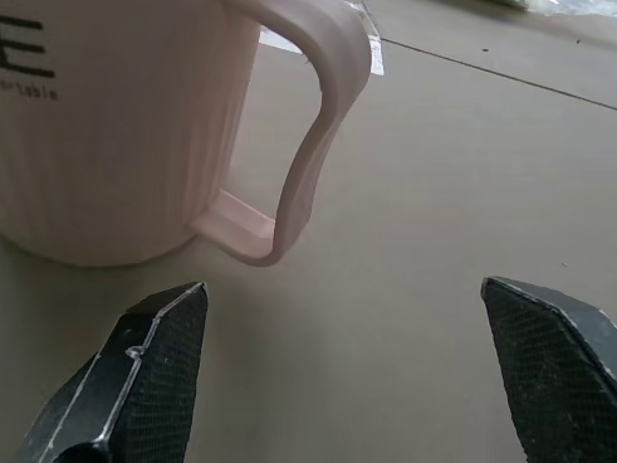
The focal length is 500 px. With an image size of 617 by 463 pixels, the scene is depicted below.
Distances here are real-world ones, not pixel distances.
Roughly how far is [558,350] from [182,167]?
0.286 ft

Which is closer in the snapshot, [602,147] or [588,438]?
[588,438]

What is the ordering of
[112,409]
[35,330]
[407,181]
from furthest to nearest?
[407,181] > [35,330] > [112,409]

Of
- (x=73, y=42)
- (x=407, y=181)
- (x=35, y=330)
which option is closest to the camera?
(x=73, y=42)

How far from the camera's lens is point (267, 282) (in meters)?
0.149

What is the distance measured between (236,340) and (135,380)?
0.239 ft

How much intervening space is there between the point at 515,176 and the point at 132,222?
0.163m

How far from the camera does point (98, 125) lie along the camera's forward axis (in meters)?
0.097

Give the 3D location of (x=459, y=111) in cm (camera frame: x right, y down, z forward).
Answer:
(7.1, -5.6, 23.6)

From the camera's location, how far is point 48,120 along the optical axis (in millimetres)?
94

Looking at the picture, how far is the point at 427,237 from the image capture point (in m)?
0.177

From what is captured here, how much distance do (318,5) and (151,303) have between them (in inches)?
2.54

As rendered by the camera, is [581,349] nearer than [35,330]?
Yes

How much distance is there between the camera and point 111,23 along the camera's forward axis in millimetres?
82

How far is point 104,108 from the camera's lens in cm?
9.5

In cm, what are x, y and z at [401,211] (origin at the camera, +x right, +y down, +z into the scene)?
(3.4, -0.7, 18.2)

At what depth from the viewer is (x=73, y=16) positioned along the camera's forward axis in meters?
0.079

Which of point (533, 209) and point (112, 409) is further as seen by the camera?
point (533, 209)

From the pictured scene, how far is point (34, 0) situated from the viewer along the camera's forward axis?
0.076m

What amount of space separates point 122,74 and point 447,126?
167mm

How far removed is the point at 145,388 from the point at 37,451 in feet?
0.048

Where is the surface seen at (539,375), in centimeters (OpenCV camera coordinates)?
(3.7, 2.3, 7.9)

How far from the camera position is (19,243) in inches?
5.24
